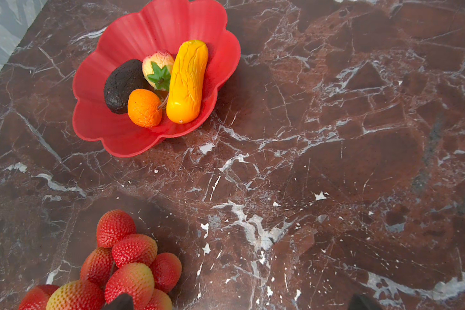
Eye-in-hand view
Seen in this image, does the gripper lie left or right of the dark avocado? right
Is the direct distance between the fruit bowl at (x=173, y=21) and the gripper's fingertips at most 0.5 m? yes
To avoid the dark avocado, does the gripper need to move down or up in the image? down
